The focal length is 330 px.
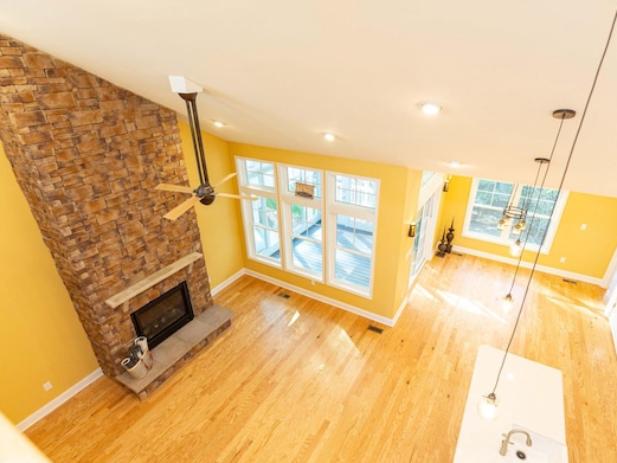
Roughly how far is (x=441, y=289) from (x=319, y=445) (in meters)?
3.96

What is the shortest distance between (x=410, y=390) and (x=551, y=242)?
4.92m

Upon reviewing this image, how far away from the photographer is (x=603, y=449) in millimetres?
3568

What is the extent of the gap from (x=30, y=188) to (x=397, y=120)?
376 cm

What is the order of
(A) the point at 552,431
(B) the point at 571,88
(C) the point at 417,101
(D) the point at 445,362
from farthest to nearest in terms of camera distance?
(D) the point at 445,362, (A) the point at 552,431, (C) the point at 417,101, (B) the point at 571,88

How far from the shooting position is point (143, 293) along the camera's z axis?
4.64 m

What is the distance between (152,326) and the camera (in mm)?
4881

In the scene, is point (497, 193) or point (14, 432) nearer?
point (14, 432)

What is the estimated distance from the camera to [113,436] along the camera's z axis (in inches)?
156

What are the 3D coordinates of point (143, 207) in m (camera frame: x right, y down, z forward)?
(-2.12, -0.30, 4.44)

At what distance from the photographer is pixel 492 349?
3612mm

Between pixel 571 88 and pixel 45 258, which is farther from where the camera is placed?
pixel 45 258

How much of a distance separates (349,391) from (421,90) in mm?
3830

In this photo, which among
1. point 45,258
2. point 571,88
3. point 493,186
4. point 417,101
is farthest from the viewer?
point 493,186

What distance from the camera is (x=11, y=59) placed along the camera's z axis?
315 centimetres

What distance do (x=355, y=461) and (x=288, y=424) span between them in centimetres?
89

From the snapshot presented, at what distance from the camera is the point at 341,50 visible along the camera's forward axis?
1893mm

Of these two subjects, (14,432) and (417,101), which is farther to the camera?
(417,101)

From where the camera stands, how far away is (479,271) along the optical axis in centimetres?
711

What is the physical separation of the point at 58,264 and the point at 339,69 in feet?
12.9

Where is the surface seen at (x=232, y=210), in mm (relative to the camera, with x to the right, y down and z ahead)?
(-1452, -406, 6547)

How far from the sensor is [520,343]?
510 centimetres

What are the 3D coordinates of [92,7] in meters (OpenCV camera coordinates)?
(-1.27, -1.33, 2.07)
